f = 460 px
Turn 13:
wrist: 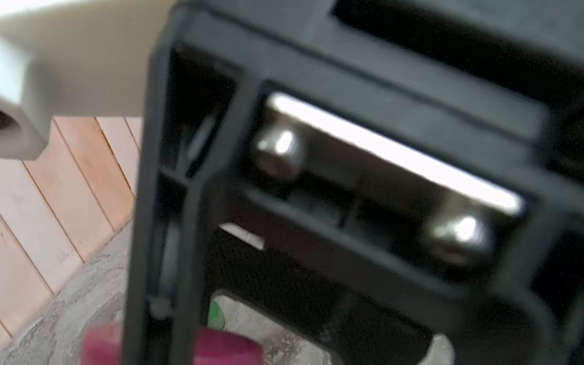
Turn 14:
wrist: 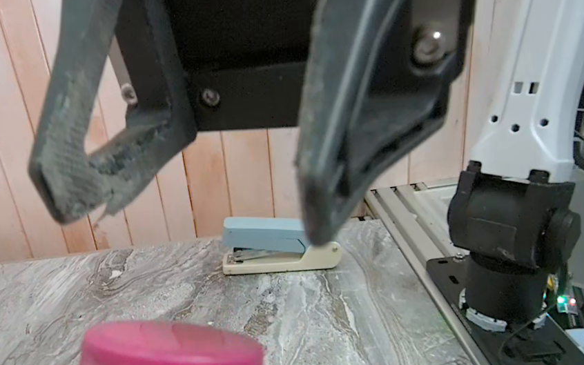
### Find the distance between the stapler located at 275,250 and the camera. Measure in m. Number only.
0.584

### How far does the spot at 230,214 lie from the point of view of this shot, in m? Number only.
0.756

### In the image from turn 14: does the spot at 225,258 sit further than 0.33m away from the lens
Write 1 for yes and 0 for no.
1

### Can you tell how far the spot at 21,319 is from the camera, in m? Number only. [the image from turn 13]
0.506

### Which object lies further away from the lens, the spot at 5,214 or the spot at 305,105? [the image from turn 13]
spot at 5,214

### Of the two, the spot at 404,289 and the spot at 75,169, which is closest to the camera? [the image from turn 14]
spot at 75,169

